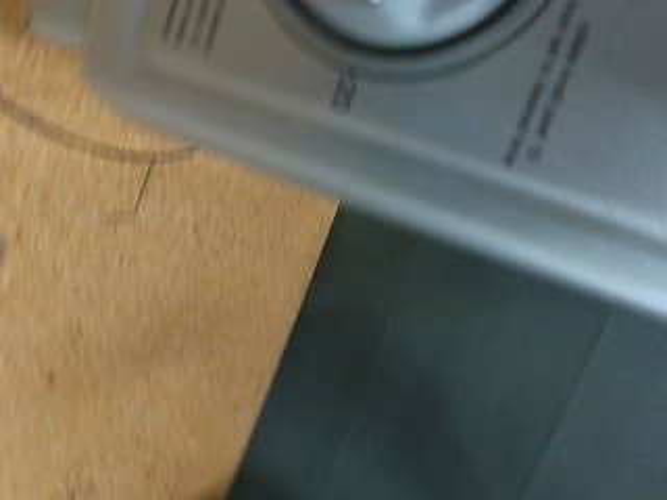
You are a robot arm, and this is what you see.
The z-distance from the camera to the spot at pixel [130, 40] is 93 millimetres.
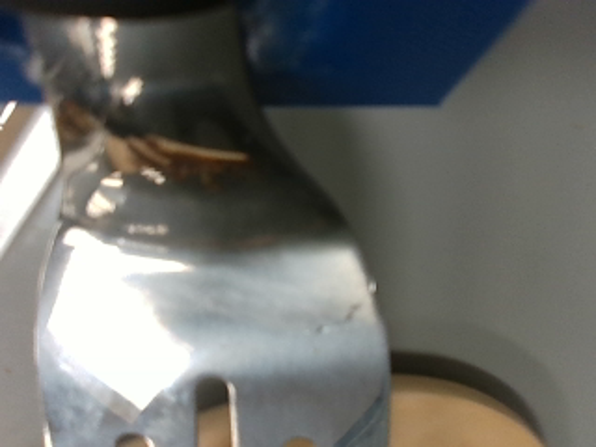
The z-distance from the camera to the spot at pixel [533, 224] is 133 millimetres.
